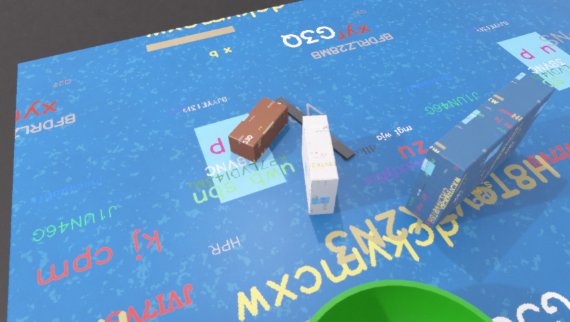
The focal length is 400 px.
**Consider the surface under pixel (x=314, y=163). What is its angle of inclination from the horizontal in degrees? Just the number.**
0

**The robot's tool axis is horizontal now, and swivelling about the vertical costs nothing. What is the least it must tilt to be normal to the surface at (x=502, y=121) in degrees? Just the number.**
90

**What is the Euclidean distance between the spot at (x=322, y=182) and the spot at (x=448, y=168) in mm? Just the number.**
90

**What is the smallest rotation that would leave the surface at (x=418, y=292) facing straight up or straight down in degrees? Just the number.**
83

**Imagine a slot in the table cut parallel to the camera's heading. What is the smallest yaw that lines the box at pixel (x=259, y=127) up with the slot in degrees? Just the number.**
31

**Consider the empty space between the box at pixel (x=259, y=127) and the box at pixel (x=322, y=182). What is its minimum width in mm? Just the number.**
32

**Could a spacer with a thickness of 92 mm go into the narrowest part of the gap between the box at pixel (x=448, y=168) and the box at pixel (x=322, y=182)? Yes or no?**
no

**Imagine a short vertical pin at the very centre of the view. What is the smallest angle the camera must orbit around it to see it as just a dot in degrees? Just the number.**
40

